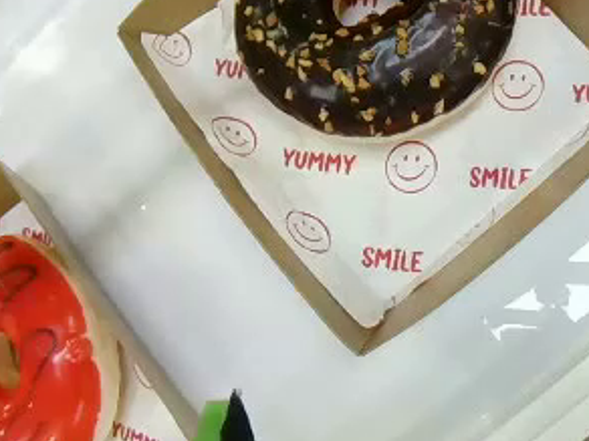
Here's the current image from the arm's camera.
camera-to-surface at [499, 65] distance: 228 mm
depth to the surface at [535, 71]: 224 mm
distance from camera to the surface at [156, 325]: 267 mm
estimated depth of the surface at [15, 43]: 303 mm
